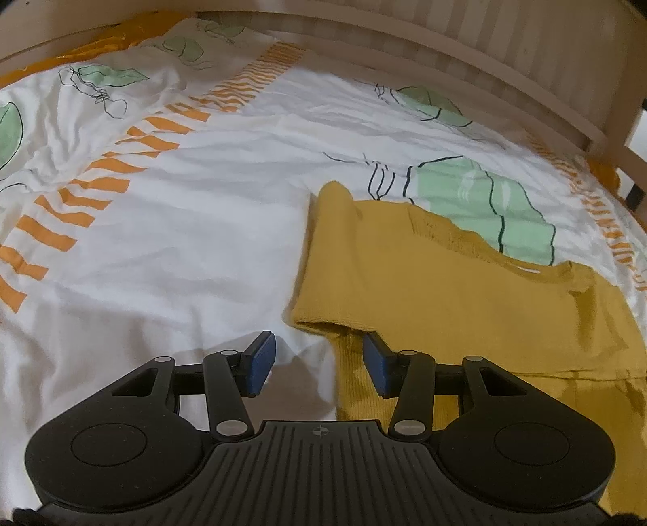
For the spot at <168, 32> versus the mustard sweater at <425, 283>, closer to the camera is the mustard sweater at <425, 283>.
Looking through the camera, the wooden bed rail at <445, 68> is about eight hundred nineteen millimetres away.
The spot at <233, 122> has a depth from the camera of three hundred thirty-seven millimetres.
